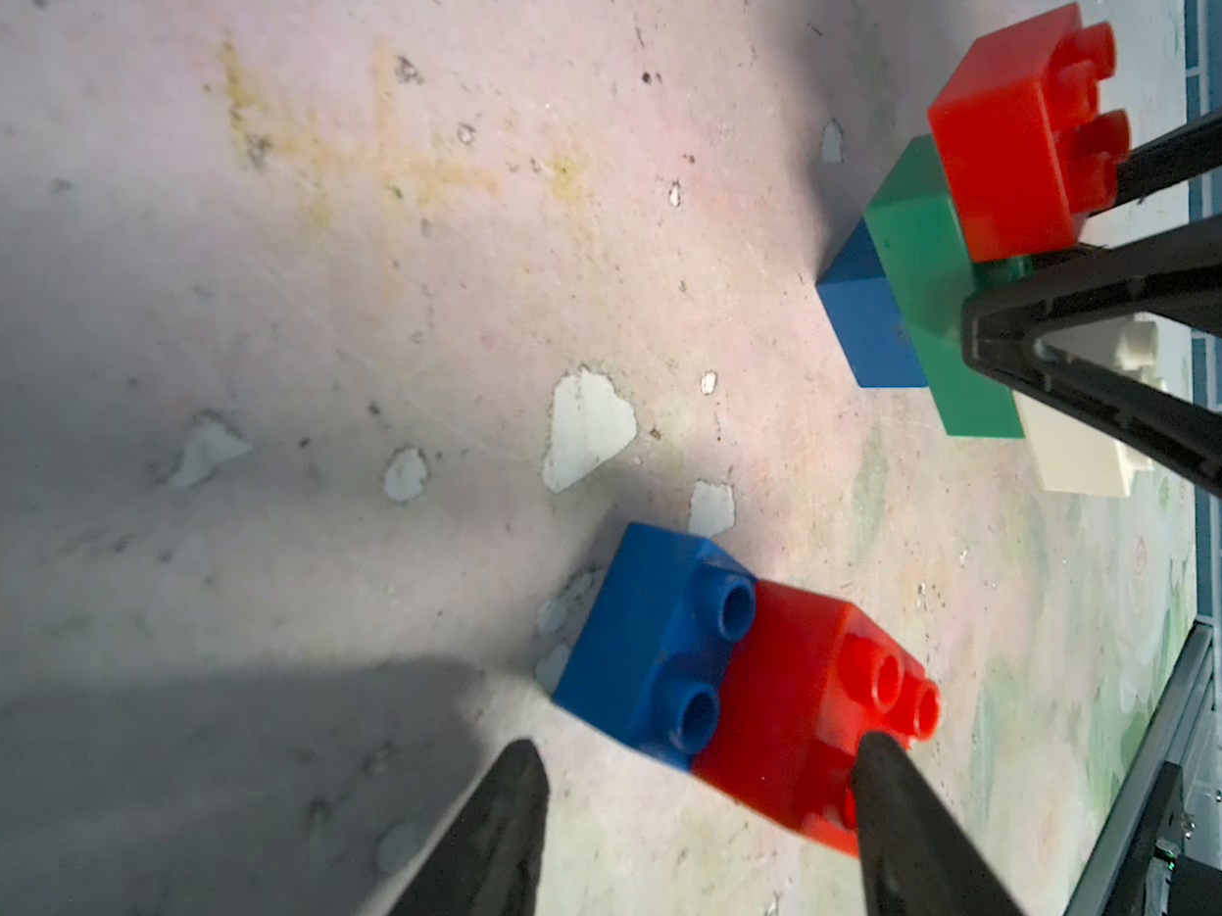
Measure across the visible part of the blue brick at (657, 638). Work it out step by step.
Real size ≈ 2.4 cm
Edge pixels: (591, 609), (726, 668)
Size in the image = √((726 − 591)² + (668 − 609)²) = 147 px
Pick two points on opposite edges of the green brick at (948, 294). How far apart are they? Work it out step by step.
Real size ≈ 1.7 cm
Edge pixels: (900, 310), (978, 285)
Size in the image = √((978 − 900)² + (310 − 285)²) = 82 px
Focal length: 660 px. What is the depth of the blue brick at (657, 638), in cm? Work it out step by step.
Depth = focal length × real size / size in the image = 660 × 2.4 / 147 = 10.8 cm
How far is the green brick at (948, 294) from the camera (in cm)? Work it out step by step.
Depth = focal length × real size / size in the image = 660 × 1.7 / 82 = 13.7 cm
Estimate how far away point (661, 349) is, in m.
0.12
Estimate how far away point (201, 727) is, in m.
0.07
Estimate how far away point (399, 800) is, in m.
0.09
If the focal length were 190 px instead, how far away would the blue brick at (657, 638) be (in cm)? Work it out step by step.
Depth = focal length × real size / size in the image = 190 × 2.4 / 147 = 3.1 cm
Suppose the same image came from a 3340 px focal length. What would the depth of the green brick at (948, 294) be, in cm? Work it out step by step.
Depth = focal length × real size / size in the image = 3340 × 1.7 / 82 = 69.2 cm
